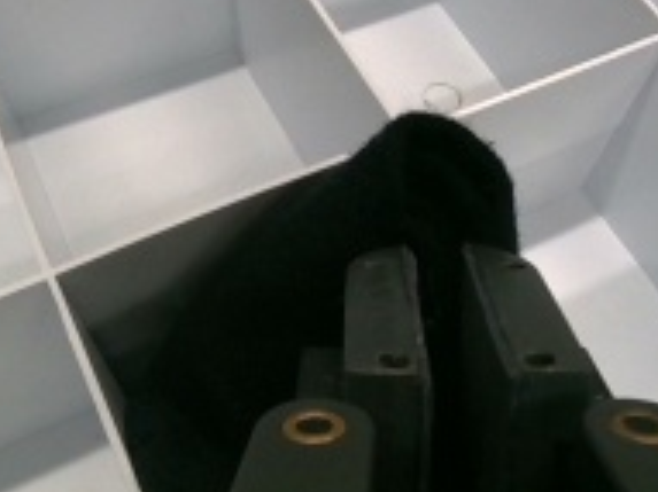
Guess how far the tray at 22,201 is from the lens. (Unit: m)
About 0.120 m
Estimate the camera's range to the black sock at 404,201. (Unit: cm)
About 8.9 cm
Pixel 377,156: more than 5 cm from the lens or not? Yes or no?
Yes
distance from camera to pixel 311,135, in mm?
About 173 mm
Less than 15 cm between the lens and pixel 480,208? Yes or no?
Yes
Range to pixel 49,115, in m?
About 0.191 m
